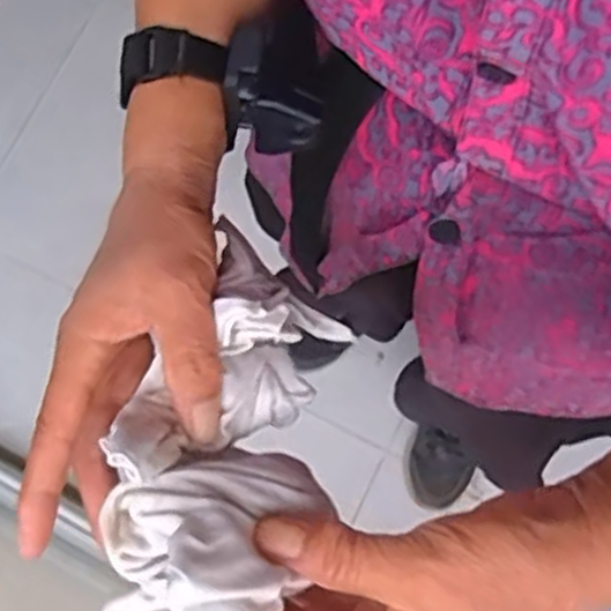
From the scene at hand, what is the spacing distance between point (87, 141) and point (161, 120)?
127.4 cm

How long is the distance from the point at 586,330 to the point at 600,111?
0.512ft

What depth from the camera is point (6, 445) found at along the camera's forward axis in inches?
59.26

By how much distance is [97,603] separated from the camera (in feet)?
4.842

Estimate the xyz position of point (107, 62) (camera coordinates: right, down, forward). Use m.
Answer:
(-0.376, -0.462, 1.619)

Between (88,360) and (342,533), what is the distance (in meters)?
0.118

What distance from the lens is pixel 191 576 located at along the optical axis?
28.2cm

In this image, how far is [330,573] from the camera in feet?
1.010

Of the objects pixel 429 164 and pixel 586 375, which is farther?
pixel 586 375

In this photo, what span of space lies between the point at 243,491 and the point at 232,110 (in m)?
0.173

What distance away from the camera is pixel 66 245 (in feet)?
5.193

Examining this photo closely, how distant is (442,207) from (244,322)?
0.428 ft

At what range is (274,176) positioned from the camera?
1.869 feet

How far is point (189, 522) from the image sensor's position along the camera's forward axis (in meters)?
0.298

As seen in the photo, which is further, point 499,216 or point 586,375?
point 586,375

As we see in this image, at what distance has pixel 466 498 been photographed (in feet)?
4.706

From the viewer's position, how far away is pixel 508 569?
299mm

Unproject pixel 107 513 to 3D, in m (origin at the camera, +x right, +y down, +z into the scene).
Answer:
(-0.072, 0.075, 0.313)

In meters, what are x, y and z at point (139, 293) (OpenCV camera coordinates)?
(-0.066, -0.005, 0.341)

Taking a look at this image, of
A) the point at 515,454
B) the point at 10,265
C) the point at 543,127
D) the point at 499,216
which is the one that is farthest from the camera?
the point at 10,265

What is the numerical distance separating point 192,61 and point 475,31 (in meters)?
0.123

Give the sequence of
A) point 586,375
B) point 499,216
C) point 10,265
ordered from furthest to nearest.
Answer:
point 10,265
point 586,375
point 499,216

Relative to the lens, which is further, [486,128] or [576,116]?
[486,128]
